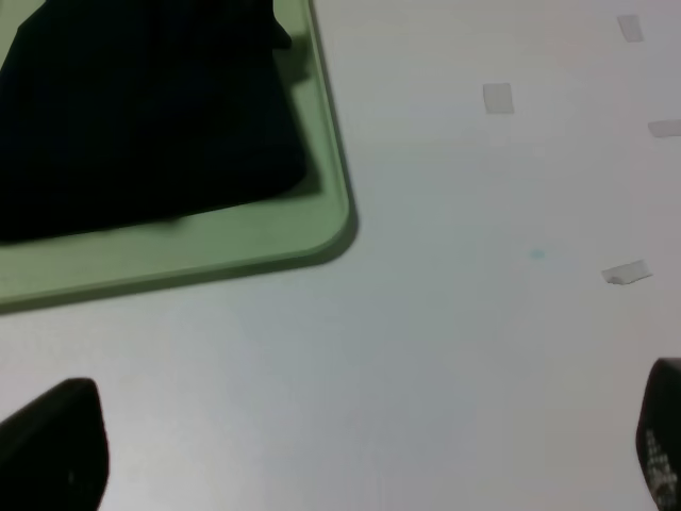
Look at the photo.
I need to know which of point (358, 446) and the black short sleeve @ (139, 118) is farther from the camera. black short sleeve @ (139, 118)
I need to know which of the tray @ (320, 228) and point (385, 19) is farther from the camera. point (385, 19)
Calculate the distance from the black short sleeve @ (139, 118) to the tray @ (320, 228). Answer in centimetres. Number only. 13.2
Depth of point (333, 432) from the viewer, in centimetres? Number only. 35.7
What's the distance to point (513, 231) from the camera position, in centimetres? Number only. 42.0
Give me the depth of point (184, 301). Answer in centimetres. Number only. 40.4
